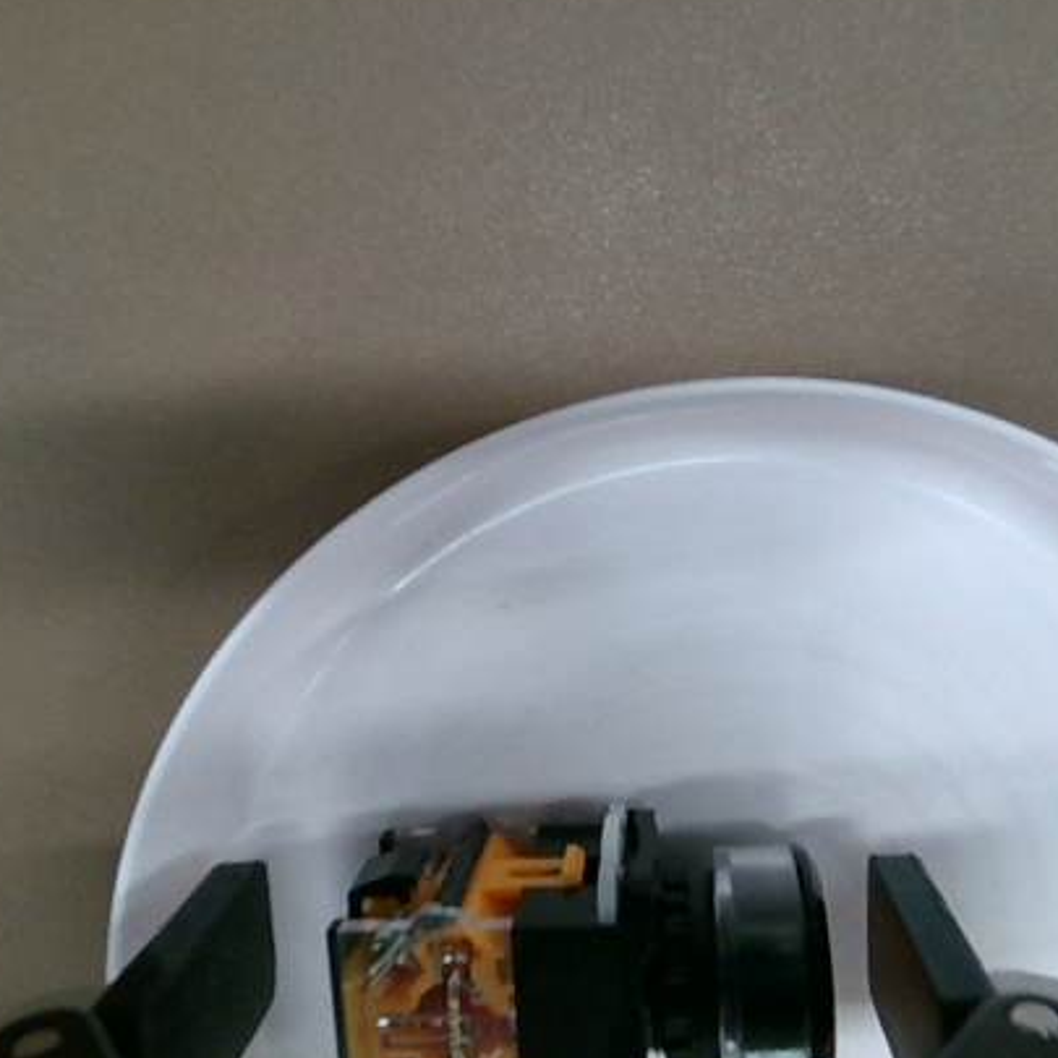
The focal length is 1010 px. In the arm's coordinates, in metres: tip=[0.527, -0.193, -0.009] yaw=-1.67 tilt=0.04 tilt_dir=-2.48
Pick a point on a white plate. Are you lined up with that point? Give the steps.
White plate: at (852, 620)
Spot straight below the gripper: (569, 876)
Gap right in the image ≈ 0.044 m
Gap up in the image ≈ 0.043 m
Image right, in the arm's axes = (cos(yaw), sin(yaw)) = (cos(-1.67), sin(-1.67)) = (-0.099, -0.995)
Image up, in the arm's axes = (-sin(yaw), cos(yaw)) = (0.995, -0.099)
Move = gap right * image right + gap up * image up = 0.044 * (-0.099, -0.995) + 0.043 * (0.995, -0.099) = (0.038, -0.048) m
Target = tip + move = (0.527, -0.193) + (0.038, -0.048) = (0.565, -0.241) m
Length of the move = sqrt(0.038^2 + (-0.048)^2) = 0.061 m
Lined up (within 0.02 m)? 0.061 >= 0.02, so no
